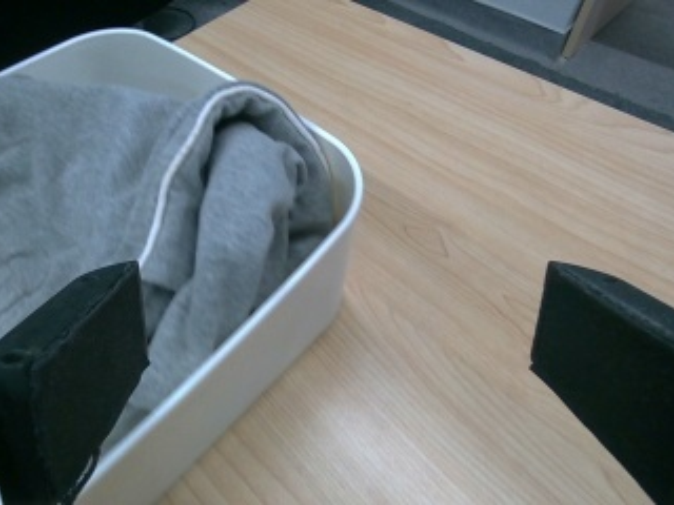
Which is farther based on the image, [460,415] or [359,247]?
[359,247]

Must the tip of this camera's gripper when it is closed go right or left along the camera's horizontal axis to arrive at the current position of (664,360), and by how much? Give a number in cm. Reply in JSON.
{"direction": "right", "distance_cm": 4.8}

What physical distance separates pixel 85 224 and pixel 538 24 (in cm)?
151.9

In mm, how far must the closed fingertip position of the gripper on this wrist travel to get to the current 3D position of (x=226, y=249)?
44

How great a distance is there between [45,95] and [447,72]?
290mm

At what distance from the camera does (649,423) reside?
7.3 cm

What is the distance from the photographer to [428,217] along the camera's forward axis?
289 mm

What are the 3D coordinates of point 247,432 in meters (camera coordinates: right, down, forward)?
(-0.043, 0.086, 0.215)

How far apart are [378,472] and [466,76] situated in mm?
301

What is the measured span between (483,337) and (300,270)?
13.1 cm

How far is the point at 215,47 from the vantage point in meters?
0.401

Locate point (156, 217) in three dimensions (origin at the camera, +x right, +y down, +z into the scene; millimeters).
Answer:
(-59, -11, 146)

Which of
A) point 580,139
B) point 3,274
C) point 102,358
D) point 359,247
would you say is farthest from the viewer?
point 580,139

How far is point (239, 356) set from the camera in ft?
0.499

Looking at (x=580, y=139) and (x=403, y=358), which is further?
(x=580, y=139)

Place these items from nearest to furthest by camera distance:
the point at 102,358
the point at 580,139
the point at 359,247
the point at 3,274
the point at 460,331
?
the point at 102,358 → the point at 3,274 → the point at 460,331 → the point at 359,247 → the point at 580,139

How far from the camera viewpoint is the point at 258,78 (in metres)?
0.373

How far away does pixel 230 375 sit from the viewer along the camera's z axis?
0.158m

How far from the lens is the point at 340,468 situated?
20.7 cm

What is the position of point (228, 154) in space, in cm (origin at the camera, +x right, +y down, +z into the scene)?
(-3.8, -3.4, 15.6)

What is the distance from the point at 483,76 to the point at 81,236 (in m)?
0.318

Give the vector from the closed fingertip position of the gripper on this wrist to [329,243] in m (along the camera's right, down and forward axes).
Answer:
(-0.002, -0.010, 0.049)

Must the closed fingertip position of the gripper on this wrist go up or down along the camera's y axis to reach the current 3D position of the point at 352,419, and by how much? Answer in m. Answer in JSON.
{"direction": "down", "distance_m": 0.074}

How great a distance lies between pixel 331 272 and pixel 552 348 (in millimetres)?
105

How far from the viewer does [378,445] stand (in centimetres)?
21.3

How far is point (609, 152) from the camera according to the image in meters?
0.321

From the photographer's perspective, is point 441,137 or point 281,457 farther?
point 441,137
